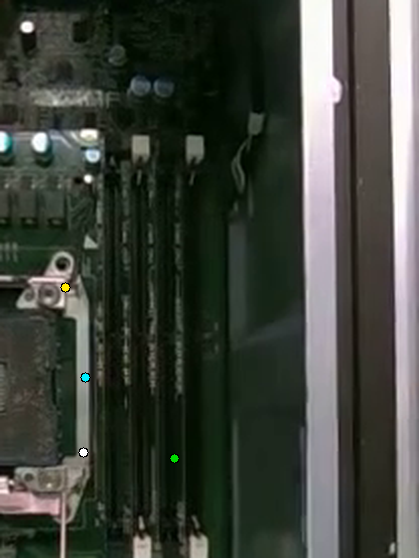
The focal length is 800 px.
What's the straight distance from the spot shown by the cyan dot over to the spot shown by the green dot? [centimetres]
4.6
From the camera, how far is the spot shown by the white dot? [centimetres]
29.5
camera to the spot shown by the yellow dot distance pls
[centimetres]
30.3
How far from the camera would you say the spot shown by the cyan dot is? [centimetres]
29.9
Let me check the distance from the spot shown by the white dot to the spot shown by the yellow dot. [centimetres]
6.3
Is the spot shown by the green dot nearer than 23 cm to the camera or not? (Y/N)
N
